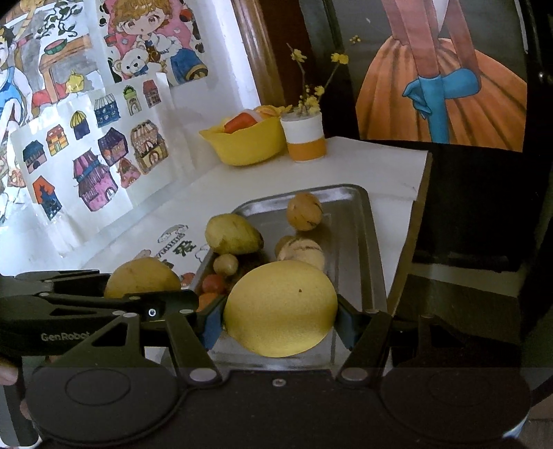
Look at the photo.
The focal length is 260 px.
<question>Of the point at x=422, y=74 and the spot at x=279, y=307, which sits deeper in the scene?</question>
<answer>the point at x=422, y=74</answer>
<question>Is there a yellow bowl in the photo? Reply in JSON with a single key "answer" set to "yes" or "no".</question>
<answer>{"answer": "yes"}</answer>
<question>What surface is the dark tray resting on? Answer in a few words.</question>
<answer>A white tabletop</answer>
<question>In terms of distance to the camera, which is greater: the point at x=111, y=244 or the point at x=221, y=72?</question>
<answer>the point at x=221, y=72</answer>
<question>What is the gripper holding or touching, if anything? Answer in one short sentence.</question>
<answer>The gripper is holding a rounded, yellow-orange object between its jaws.</answer>
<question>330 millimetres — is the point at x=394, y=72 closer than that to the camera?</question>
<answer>no</answer>
